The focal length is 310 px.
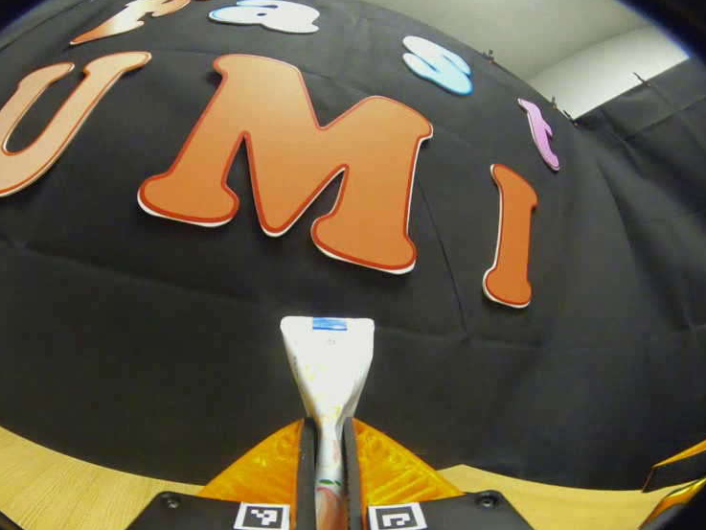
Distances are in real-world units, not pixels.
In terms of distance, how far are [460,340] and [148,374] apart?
50.0cm

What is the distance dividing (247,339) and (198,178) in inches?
9.38

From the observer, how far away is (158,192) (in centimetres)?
31.0

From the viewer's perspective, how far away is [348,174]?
16.77 inches

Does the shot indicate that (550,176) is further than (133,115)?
Yes

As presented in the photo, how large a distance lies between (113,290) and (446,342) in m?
0.514

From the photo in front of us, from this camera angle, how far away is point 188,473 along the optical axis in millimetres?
292

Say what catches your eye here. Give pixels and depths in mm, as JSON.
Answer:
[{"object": "toothpaste", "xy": [329, 360], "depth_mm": 133}]

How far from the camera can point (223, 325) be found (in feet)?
1.118

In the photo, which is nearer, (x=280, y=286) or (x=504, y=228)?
(x=280, y=286)

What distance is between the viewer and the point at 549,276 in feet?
2.159

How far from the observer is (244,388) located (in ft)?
1.125

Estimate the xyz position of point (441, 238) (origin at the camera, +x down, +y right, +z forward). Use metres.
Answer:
(-0.053, 0.151, 0.510)

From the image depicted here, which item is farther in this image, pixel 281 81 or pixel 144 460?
pixel 281 81

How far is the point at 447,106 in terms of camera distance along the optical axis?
57.1 cm

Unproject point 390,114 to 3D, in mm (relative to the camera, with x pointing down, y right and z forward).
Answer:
(-305, 71, 485)

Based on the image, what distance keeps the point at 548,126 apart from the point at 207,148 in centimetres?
104.4

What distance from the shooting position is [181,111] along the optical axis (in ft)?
1.095
